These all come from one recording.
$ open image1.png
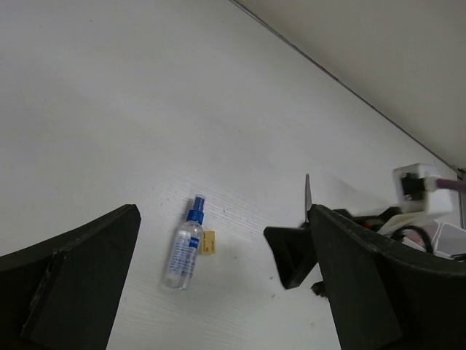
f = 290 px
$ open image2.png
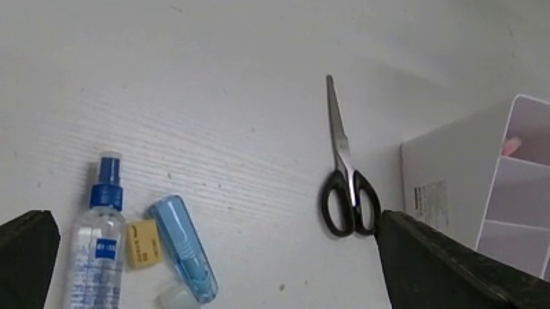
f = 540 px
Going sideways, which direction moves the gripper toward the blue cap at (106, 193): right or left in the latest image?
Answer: left
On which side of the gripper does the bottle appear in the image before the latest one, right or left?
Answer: left
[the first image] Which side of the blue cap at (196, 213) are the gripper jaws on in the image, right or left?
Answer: right
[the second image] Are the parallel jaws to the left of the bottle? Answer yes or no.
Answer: no
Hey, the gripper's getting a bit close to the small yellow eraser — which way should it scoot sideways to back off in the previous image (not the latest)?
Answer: right
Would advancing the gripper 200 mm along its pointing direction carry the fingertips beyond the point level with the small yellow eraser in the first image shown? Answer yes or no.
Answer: yes
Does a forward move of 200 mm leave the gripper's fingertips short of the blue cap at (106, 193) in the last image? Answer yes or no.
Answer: no
